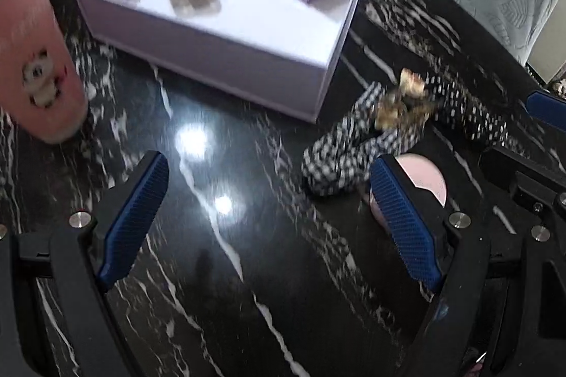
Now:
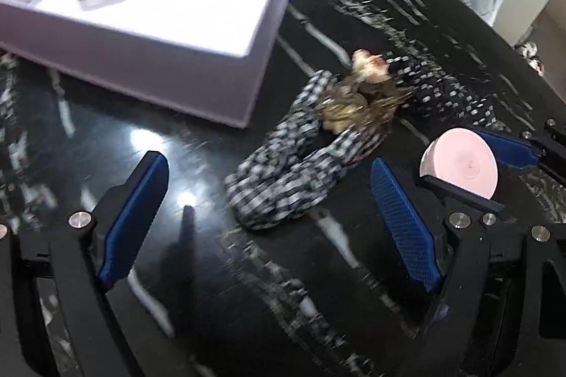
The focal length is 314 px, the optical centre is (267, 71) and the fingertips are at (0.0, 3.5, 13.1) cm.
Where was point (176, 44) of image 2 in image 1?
[260, 52]
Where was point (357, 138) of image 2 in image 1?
[398, 135]
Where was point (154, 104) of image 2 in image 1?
[240, 98]
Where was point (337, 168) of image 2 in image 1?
[383, 155]
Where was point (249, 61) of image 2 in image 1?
[319, 72]
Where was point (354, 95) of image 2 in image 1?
[398, 103]
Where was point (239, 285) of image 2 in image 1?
[300, 239]
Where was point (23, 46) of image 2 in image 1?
[123, 40]
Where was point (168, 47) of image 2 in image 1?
[254, 54]
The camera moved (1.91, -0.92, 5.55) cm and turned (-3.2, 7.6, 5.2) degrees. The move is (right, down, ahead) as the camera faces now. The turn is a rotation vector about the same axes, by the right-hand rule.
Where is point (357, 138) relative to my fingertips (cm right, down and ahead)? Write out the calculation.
In image 1: (398, 135)
Lens distortion: noticeable, but triangulation still works here
Corrected for the turn = (398, 135) rotated by (3.2, -7.6, -5.2) degrees = (355, 105)
Shift in y = 105 - 138 = -33 px
Pixels from centre = 105 - 71 = 34 px
Depth = (focal length * move down - pixels from centre * move ahead) / shift = (314 * (-0.92) - 34 * 5.55) / (-33) = (-288.88 - 188.7) / (-33) = -477.58 / (-33) = 14.5 cm
Right of the camera ~ 4.4 cm
Down from the camera ~ 3.2 cm
Offset = (right, down, depth) - fingertips = (4.4, 3.2, 14.5) - (0.0, 3.5, 13.1) = (4.4, -0.3, 1.4) cm
Between the fingers? maybe
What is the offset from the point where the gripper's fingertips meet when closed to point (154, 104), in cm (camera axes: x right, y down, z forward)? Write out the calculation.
In image 1: (240, 98)
Lens distortion: too large to triangulate
Estimated depth ~ 17.8 cm
Right of the camera ~ -6.7 cm
Down from the camera ~ 2.0 cm
Offset = (right, down, depth) - fingertips = (-6.7, 2.0, 17.8) - (0.0, 3.5, 13.1) = (-6.7, -1.5, 4.7) cm
Between the fingers? no
